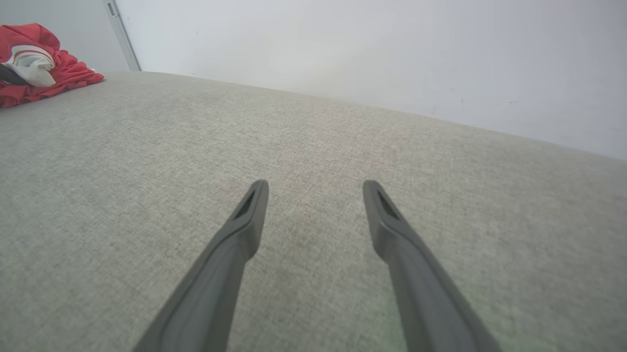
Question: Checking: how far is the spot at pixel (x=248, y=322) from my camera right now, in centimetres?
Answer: The camera is separated from the spot at pixel (x=248, y=322) by 8.5 centimetres.

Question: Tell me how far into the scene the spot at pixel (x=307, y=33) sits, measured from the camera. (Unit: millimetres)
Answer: Measured from the camera, the spot at pixel (x=307, y=33) is 462 millimetres away.

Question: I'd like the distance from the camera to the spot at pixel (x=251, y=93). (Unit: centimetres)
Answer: The depth of the spot at pixel (x=251, y=93) is 27.6 centimetres.

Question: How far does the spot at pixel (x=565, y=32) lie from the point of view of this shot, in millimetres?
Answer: The distance from the camera to the spot at pixel (x=565, y=32) is 291 millimetres.

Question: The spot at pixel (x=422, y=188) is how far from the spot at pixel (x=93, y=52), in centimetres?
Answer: The distance of the spot at pixel (x=93, y=52) from the spot at pixel (x=422, y=188) is about 95.9 centimetres.

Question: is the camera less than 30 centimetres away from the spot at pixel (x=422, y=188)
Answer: Yes.

